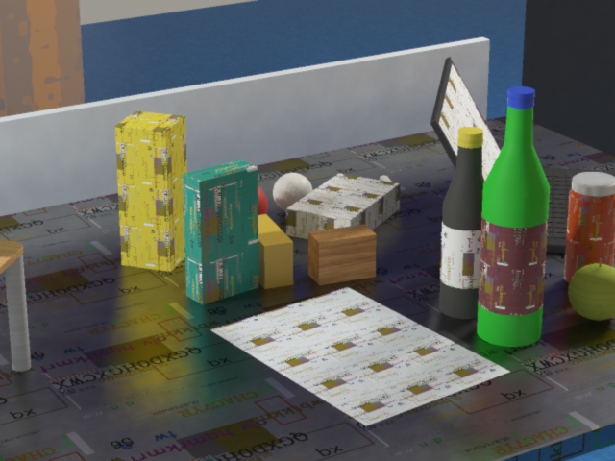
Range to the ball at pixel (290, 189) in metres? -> 2.21
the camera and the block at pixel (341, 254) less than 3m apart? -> yes
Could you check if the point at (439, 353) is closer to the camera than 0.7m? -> no
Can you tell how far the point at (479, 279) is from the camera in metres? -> 1.89
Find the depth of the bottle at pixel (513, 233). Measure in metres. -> 1.78
